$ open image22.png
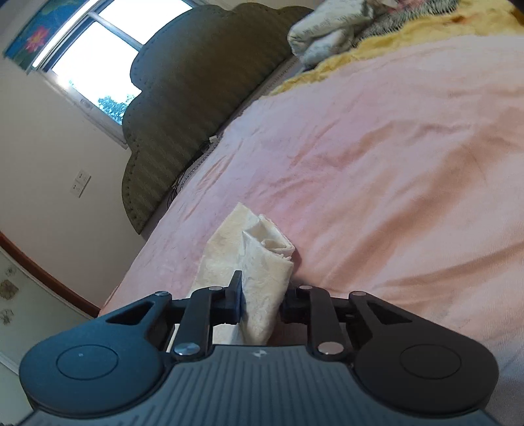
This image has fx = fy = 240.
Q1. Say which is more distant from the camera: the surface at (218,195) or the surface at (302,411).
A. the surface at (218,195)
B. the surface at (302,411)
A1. A

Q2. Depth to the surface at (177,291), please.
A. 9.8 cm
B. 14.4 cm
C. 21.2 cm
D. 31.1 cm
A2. D

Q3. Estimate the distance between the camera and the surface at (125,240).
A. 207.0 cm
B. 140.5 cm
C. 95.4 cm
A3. B

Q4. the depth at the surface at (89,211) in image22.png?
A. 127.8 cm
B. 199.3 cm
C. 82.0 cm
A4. A

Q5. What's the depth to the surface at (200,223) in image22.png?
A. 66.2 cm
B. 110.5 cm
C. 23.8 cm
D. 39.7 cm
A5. D

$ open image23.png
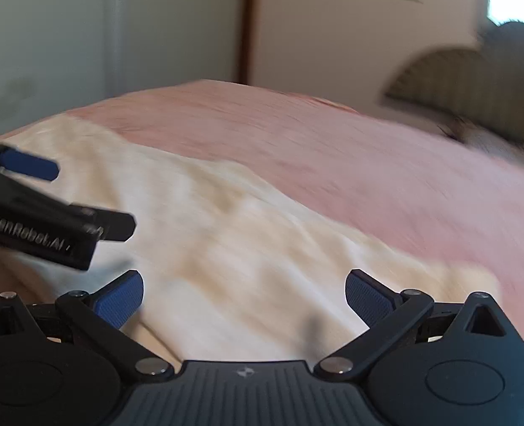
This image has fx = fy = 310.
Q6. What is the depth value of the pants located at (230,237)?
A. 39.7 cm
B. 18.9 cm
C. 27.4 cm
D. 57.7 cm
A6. C

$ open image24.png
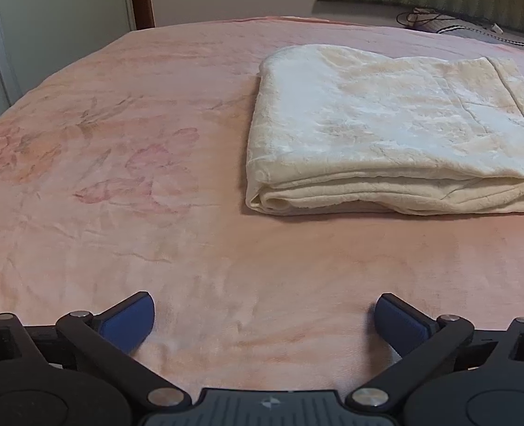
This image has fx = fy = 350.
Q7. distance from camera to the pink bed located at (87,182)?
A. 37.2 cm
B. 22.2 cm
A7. B

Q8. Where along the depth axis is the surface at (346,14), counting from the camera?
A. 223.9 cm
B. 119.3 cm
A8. B

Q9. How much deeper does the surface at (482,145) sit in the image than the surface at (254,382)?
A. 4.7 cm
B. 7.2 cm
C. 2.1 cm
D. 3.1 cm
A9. B

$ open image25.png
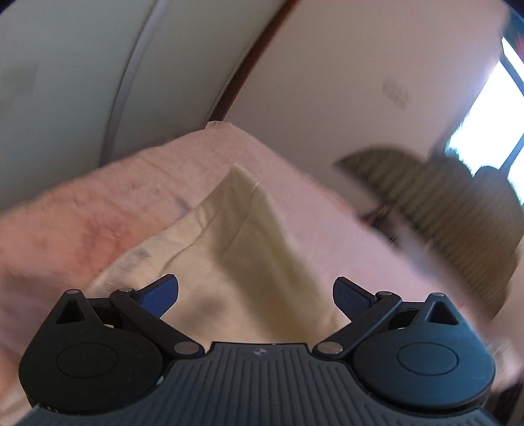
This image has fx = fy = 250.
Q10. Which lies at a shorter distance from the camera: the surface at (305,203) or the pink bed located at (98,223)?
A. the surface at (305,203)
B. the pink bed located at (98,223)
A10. B

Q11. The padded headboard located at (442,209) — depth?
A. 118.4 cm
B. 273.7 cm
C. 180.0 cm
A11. A

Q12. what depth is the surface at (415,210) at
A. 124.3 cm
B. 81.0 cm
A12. A

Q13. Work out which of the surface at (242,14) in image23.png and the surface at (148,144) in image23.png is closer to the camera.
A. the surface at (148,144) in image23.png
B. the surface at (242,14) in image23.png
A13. A

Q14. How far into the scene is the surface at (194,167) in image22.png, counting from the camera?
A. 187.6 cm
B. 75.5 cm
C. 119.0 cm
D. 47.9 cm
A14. C

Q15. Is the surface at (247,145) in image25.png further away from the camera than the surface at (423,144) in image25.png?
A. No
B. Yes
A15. A

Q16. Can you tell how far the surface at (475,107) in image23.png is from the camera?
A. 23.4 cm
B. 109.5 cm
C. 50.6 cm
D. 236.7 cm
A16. B

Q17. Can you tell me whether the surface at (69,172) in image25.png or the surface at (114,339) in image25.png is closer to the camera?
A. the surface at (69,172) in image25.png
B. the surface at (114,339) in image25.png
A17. B

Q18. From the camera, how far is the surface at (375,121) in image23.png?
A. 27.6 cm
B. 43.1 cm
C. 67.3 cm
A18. C

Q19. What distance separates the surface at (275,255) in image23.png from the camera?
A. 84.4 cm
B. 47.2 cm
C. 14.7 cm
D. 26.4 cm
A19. D

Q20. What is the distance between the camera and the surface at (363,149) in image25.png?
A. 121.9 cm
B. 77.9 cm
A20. A

